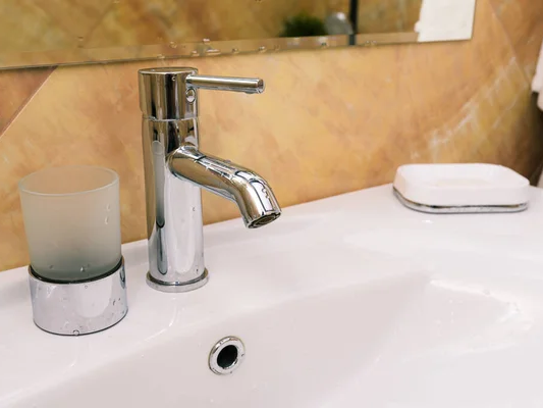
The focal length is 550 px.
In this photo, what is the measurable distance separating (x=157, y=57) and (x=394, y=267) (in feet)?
1.05

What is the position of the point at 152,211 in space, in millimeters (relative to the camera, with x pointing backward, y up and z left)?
(-492, -7, 108)

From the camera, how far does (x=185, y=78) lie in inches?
17.5

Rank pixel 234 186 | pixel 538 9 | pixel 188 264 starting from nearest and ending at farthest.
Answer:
pixel 234 186, pixel 188 264, pixel 538 9

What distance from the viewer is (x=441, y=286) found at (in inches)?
22.3

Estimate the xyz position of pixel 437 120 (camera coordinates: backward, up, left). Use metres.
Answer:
(-0.78, 0.12, -0.24)

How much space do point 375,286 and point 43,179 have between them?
33 cm

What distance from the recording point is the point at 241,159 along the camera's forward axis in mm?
622

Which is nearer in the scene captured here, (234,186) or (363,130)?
(234,186)

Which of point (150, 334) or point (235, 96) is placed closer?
point (150, 334)

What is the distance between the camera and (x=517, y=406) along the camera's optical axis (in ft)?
1.54

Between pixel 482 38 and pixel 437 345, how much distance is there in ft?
1.52

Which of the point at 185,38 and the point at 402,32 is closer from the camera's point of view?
the point at 185,38

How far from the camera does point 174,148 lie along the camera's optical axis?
462 millimetres

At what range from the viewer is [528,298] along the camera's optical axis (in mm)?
548

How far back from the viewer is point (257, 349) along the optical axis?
49cm

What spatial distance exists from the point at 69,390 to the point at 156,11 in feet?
1.12

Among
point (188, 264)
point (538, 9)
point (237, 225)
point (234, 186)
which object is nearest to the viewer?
point (234, 186)

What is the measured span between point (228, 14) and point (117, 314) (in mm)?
317

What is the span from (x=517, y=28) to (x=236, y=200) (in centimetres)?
62

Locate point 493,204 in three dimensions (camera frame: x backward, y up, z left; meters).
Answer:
(-0.69, 0.00, -0.28)

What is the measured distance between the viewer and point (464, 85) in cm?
79

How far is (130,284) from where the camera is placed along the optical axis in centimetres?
52
